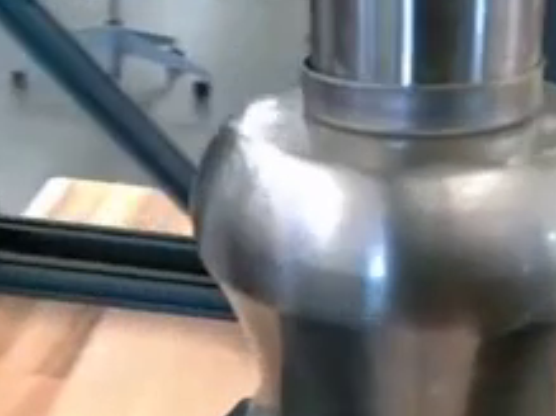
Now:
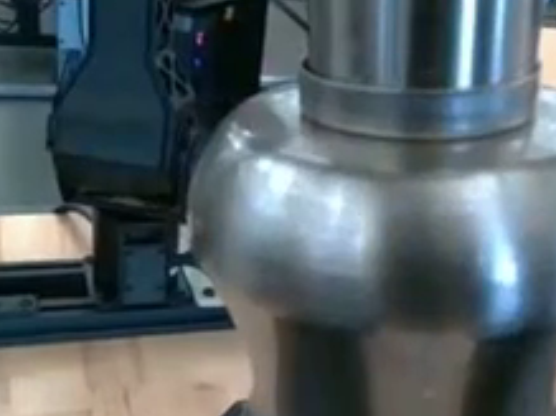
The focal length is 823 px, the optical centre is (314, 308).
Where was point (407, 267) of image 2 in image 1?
moved
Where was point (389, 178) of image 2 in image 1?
moved
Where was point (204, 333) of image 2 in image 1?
hidden
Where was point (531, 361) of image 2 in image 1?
on the gripper
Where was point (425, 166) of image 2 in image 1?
moved
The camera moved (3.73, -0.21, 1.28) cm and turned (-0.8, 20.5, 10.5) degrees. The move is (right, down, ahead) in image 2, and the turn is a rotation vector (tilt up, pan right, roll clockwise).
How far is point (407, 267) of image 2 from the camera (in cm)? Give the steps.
In image 1: it moved, so can't triangulate
Estimated depth ≈ 6.5 cm
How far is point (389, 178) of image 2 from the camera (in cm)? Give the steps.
In image 1: it moved, so can't triangulate
Estimated depth ≈ 6.6 cm
